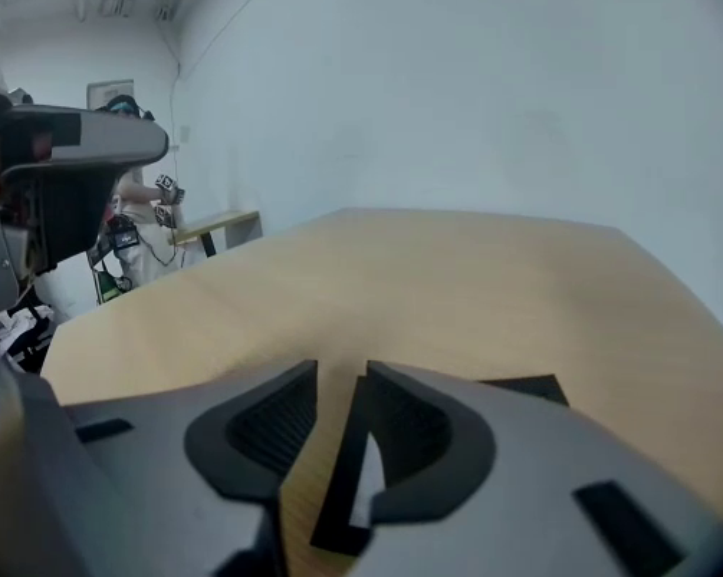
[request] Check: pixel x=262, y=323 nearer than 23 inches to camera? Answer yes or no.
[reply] yes
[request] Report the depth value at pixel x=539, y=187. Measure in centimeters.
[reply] roughly 48.0 centimeters
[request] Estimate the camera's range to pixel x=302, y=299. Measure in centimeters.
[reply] roughly 29.3 centimeters
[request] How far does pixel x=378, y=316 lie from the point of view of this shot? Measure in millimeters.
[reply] roughly 251 millimeters
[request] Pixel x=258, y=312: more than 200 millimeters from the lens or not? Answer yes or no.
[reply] yes
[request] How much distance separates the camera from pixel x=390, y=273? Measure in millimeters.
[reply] roughly 332 millimeters
